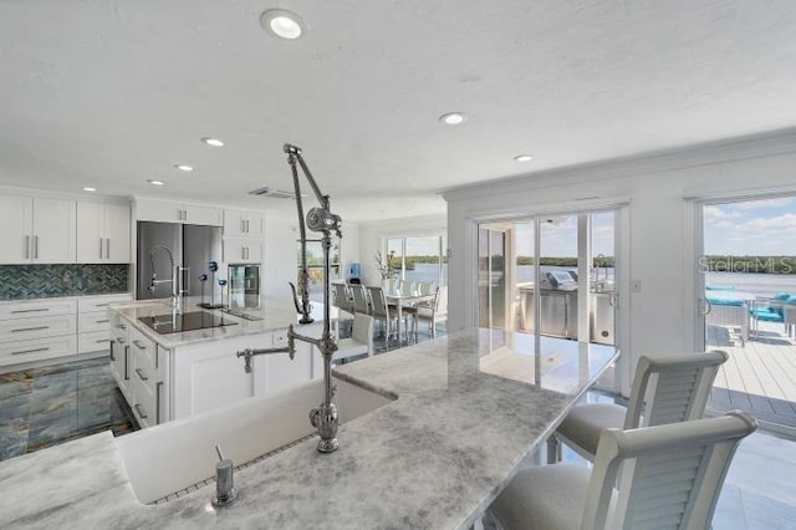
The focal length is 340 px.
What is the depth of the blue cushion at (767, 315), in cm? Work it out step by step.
Opposite edges: (750, 313), (783, 315)
Physical size ≈ 26.7 cm
Size in the image = √((783 - 750)² + (315 - 313)²) = 33 px
Depth = focal length × physical size / size in the image = 340 × 26.7 / 33 = 275.1 cm
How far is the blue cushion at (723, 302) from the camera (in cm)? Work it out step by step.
Opposite edges: (706, 301), (744, 303)
Physical size ≈ 32.9 cm
Size in the image = √((744 - 706)² + (303 - 301)²) = 38 px
Depth = focal length × physical size / size in the image = 340 × 32.9 / 38 = 294.4 cm
